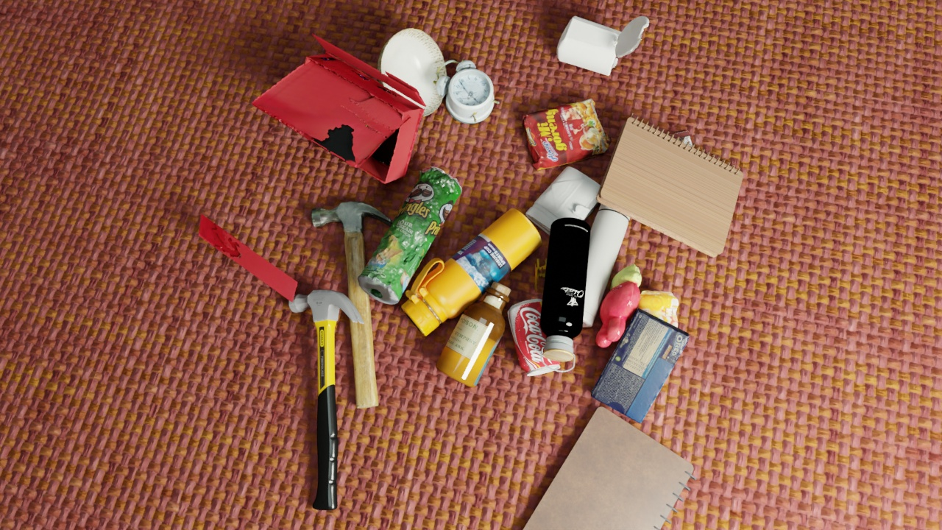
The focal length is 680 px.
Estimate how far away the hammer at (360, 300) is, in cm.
105.9
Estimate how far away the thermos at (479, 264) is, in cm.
103.9
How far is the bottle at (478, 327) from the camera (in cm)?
100.6
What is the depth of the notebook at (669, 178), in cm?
106.4
